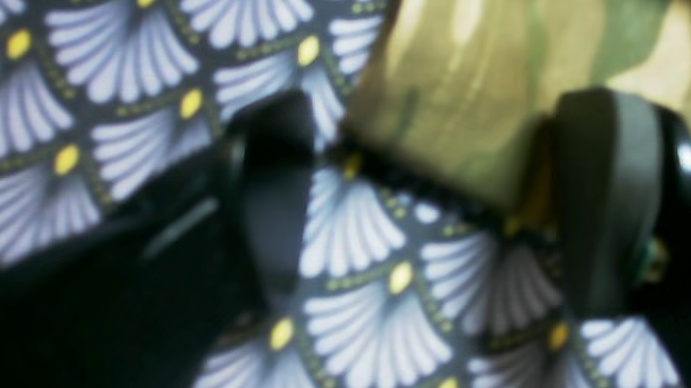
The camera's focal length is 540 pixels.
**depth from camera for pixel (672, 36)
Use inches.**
Maybe 4.5 in.

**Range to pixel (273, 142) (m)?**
Its depth is about 0.090 m.

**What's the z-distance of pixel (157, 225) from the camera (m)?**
It's roughly 0.075 m from the lens.

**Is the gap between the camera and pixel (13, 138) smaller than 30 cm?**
yep

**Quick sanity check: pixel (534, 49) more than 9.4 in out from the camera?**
nope

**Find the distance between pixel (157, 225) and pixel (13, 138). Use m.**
approx 0.073 m

